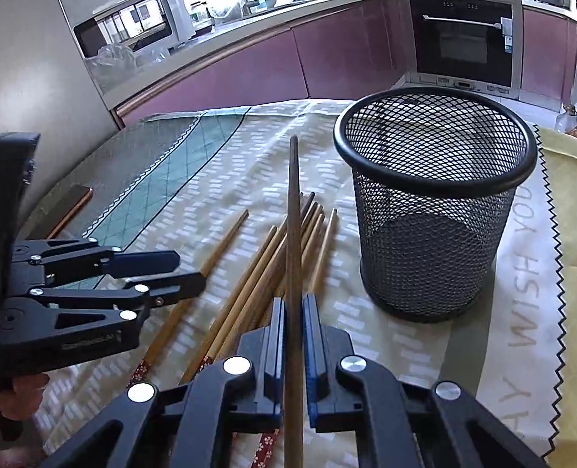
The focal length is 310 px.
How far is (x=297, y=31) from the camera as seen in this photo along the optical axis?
3.239 ft

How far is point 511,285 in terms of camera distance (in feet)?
0.485

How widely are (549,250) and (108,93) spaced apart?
0.766 meters

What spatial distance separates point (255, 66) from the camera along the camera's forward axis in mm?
878

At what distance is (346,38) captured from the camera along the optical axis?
128.4 centimetres

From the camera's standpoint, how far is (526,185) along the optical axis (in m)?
0.193

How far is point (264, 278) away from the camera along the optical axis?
0.652 feet

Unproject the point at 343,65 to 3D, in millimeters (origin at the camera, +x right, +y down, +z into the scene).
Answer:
(266, -821, 1313)

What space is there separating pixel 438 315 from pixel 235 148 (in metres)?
0.278

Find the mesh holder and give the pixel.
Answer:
[434,206]

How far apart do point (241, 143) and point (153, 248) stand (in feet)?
0.521

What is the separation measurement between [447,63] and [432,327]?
236.5cm

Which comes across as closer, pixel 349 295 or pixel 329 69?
pixel 349 295

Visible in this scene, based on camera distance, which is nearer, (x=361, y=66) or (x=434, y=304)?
(x=434, y=304)

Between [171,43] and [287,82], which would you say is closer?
[171,43]

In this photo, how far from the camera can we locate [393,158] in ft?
0.510

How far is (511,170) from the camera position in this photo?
8.3 cm

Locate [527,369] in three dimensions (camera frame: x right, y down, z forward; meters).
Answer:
(0.124, 0.071, 0.112)
